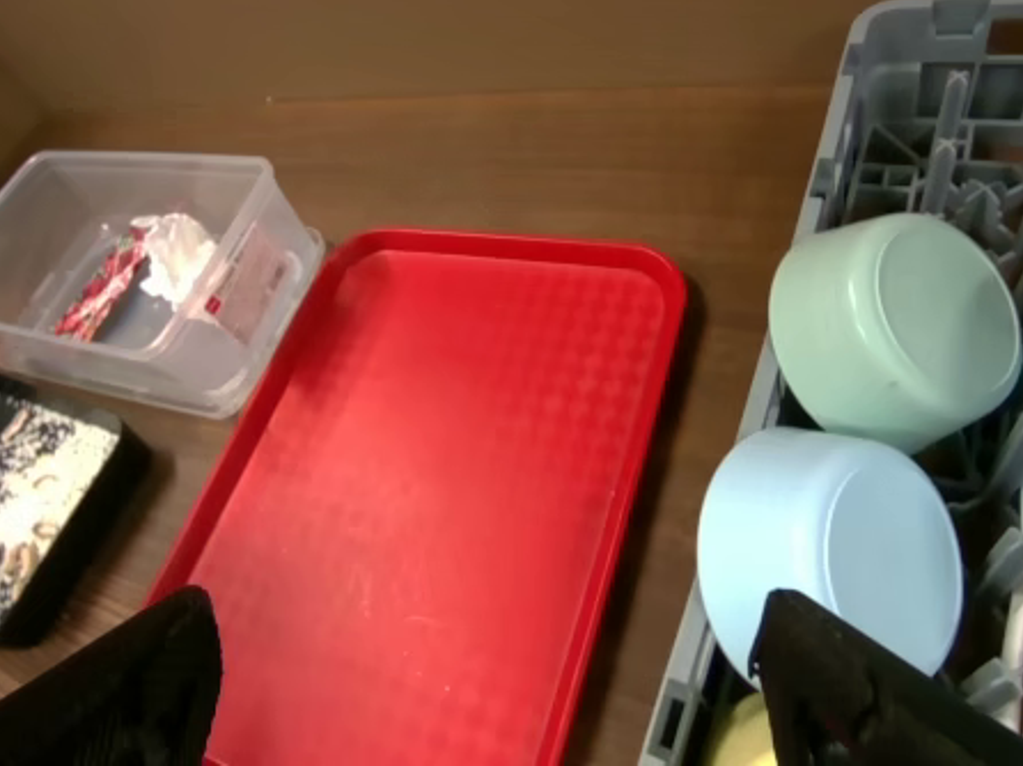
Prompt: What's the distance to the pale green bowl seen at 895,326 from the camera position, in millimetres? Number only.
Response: 315

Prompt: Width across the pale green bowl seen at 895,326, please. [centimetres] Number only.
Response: 11.1

